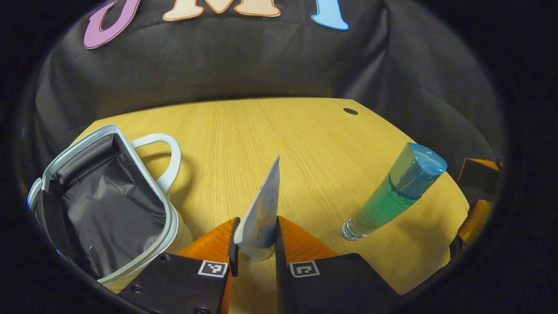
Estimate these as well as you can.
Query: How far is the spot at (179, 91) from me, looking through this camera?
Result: About 41 centimeters.
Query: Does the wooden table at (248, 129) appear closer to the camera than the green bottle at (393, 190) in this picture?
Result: No
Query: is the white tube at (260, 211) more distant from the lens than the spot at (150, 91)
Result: No
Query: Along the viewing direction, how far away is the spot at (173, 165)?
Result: Roughly 17 centimeters.
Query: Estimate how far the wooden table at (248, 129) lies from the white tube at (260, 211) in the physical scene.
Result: Somewhere around 27 centimeters.
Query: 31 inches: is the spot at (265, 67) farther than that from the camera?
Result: No
